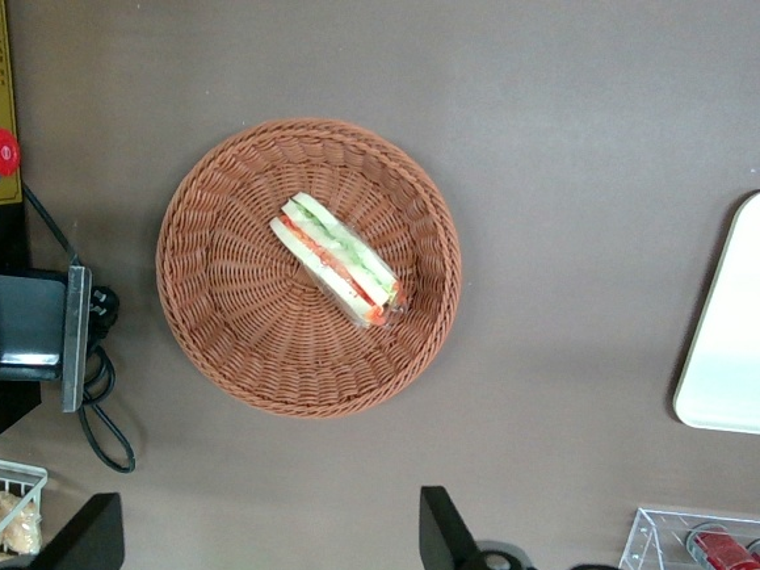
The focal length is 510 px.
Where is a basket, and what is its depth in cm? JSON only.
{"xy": [236, 327], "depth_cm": 54.9}
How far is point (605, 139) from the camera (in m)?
0.495
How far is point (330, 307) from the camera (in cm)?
53.9
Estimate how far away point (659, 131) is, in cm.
49.1
